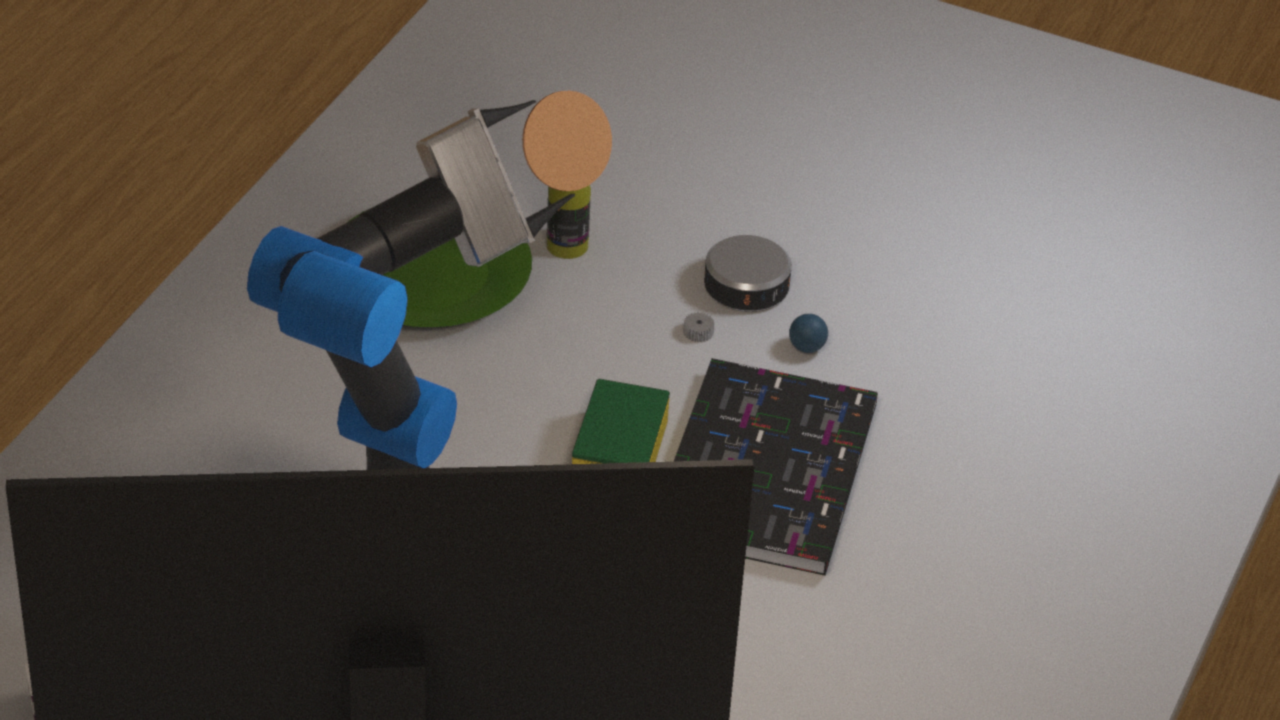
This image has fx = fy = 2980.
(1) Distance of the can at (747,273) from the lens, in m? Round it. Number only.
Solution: 2.9
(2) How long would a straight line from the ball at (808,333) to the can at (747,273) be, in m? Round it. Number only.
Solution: 0.1
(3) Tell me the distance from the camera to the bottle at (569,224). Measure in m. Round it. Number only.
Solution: 2.9
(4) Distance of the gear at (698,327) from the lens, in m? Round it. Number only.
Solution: 2.9
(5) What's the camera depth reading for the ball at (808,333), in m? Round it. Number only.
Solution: 2.9
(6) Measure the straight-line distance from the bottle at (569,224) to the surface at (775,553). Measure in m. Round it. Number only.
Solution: 0.5
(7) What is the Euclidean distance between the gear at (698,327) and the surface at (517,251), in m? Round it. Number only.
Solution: 0.2
